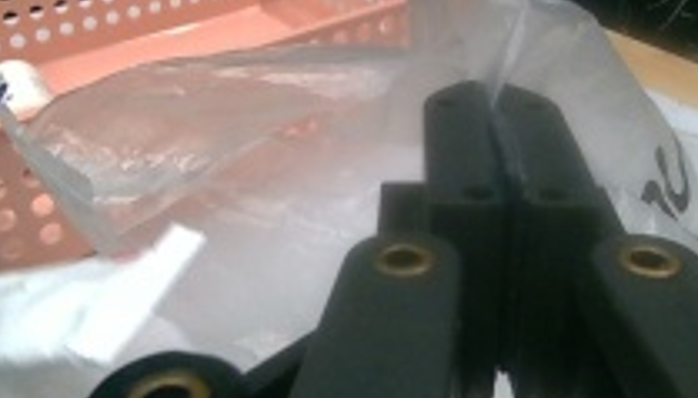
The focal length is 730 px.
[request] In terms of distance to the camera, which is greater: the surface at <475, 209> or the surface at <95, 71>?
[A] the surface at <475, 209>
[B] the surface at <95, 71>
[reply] [B] the surface at <95, 71>
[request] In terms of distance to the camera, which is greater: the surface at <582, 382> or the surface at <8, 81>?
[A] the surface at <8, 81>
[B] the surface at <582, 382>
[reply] [A] the surface at <8, 81>
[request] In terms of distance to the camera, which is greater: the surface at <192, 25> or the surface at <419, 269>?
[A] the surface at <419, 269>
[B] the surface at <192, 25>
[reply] [B] the surface at <192, 25>
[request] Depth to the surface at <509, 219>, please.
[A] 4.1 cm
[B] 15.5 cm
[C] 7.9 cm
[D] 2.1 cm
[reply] [C] 7.9 cm
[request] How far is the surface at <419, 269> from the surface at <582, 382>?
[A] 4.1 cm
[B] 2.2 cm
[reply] [B] 2.2 cm
